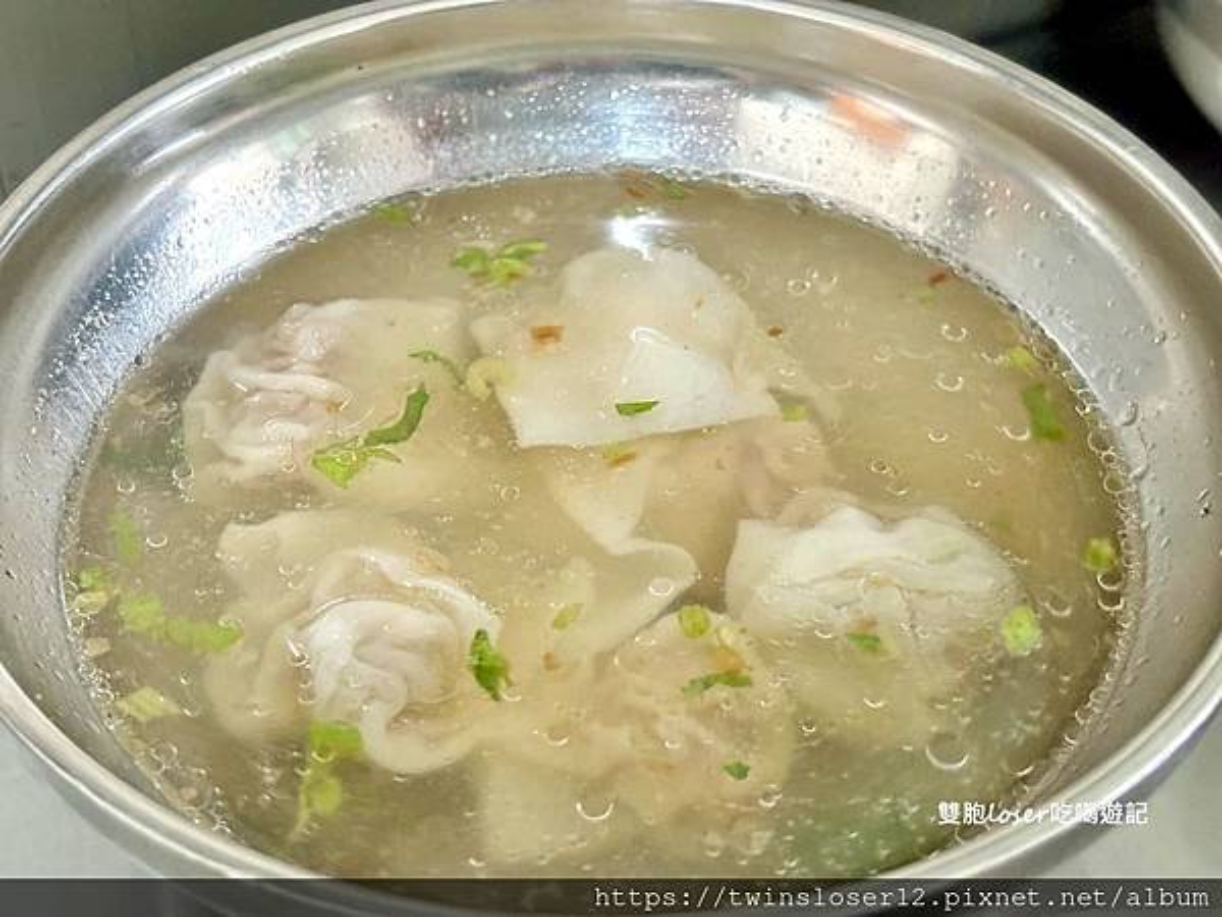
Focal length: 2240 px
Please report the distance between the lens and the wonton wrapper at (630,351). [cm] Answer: That's 33.6 centimetres.
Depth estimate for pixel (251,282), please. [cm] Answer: It's 35.0 centimetres away.
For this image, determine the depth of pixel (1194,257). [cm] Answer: Roughly 32.1 centimetres.
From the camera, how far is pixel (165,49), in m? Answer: Its depth is about 0.363 metres.
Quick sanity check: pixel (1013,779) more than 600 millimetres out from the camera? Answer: No.
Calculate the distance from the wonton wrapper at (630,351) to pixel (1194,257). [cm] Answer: roughly 8.3 centimetres
